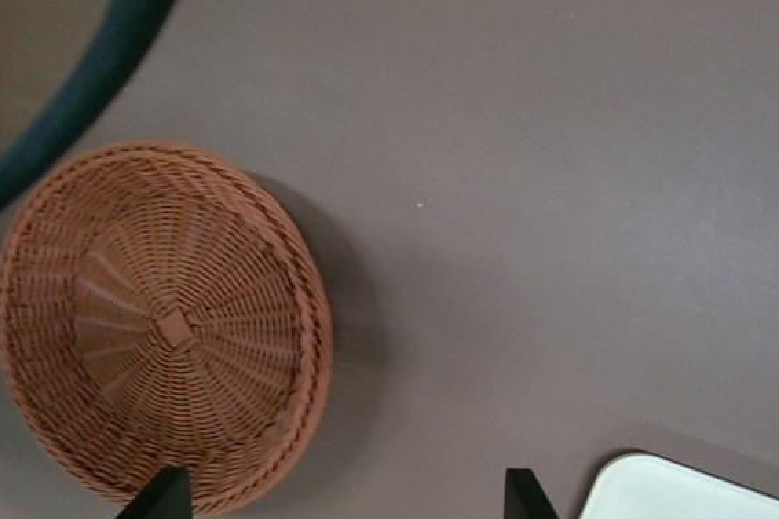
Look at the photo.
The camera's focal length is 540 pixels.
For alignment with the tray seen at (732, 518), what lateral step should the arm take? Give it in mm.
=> Right: 258 millimetres
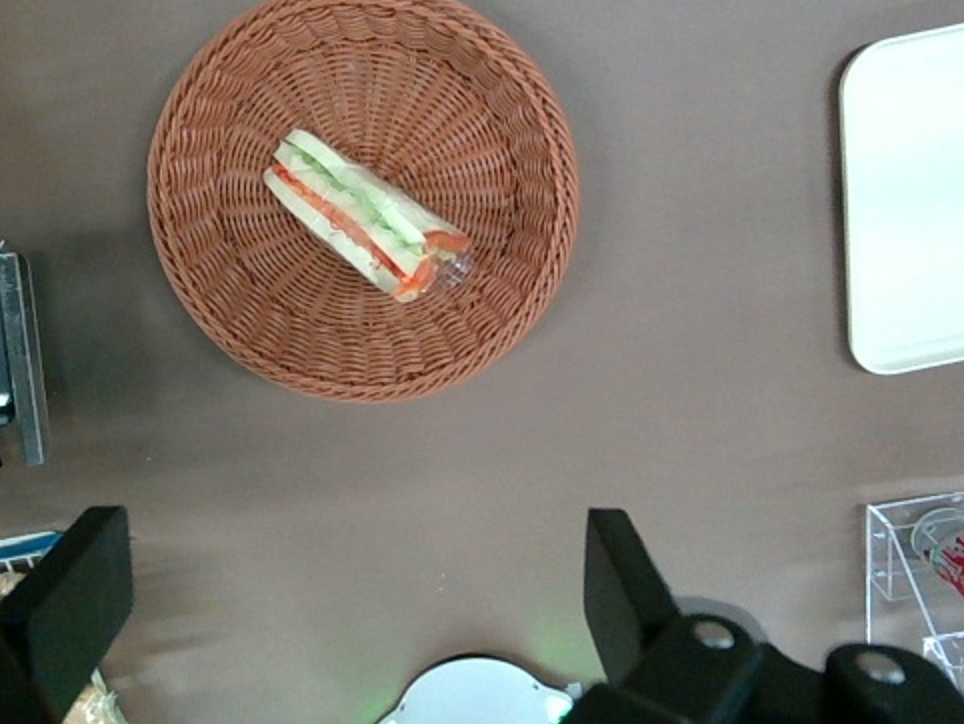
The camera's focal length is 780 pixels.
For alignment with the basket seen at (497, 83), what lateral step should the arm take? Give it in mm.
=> Right: 65 millimetres
